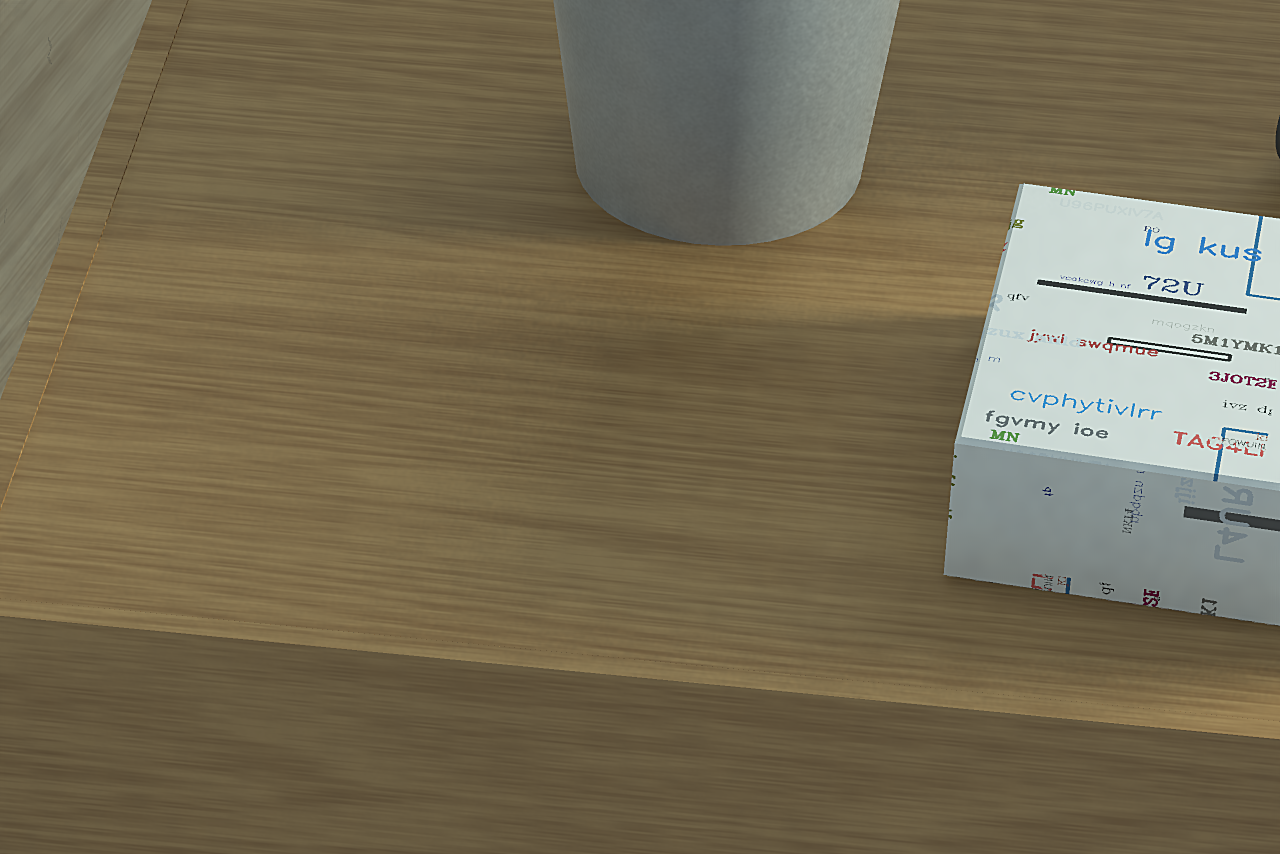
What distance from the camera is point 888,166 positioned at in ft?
2.547

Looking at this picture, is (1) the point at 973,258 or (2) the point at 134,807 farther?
(1) the point at 973,258

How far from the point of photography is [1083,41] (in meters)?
0.809

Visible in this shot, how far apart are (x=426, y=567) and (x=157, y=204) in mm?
107

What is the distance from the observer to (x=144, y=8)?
1.534m

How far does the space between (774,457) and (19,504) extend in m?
0.119

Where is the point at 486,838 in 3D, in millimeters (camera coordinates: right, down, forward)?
(-24, 64, 693)

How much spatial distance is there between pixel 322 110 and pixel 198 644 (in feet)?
0.463

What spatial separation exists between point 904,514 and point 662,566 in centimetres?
4.0

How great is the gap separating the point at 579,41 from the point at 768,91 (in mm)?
33

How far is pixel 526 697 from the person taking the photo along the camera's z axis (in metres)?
0.675

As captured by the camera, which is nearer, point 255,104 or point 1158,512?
point 1158,512

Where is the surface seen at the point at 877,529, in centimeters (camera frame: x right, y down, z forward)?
(3.7, 1.6, 69.8)

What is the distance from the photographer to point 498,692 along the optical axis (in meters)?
0.675

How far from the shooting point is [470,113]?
2.579 feet

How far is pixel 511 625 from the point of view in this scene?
678 millimetres

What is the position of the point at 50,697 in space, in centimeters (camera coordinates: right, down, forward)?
(-9.0, 4.1, 68.6)

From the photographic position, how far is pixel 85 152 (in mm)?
1511

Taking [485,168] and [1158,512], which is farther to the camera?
[485,168]

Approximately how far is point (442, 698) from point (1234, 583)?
12.1cm

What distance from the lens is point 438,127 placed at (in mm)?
782
